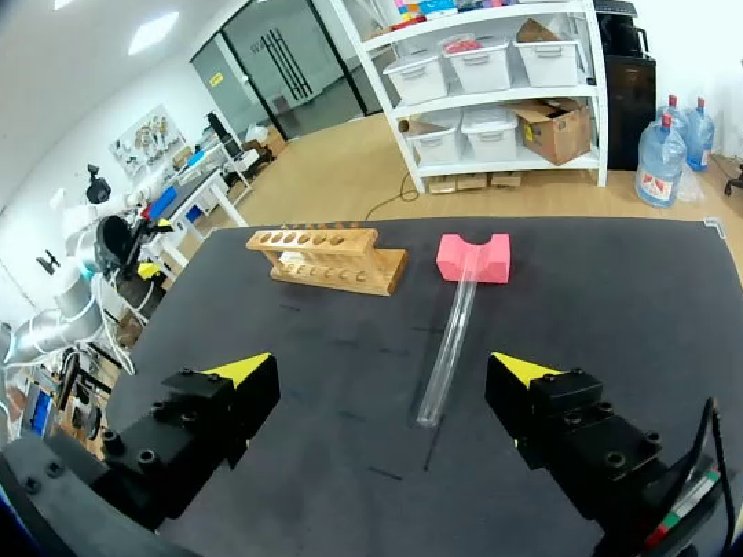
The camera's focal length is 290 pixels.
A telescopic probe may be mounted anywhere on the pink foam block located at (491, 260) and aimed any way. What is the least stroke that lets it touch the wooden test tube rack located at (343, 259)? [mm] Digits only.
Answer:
56
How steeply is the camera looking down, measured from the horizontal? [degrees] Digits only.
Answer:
44
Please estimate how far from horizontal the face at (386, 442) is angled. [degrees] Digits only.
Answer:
0
